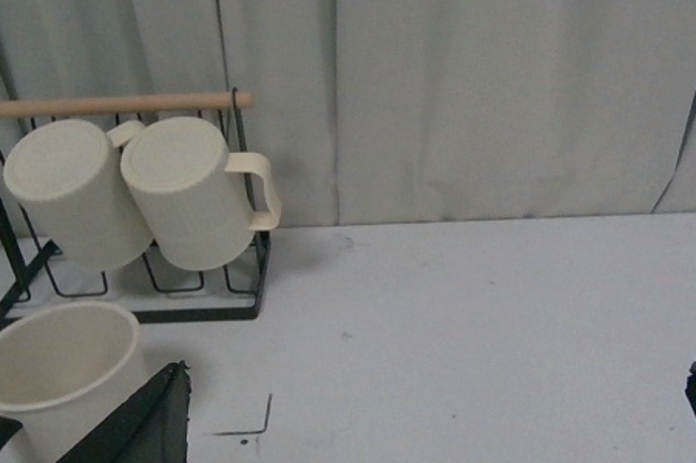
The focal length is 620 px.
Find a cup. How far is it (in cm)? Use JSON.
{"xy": [181, 170], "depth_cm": 42.2}
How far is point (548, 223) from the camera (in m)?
0.645
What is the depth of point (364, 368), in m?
0.469
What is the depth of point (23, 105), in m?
0.476
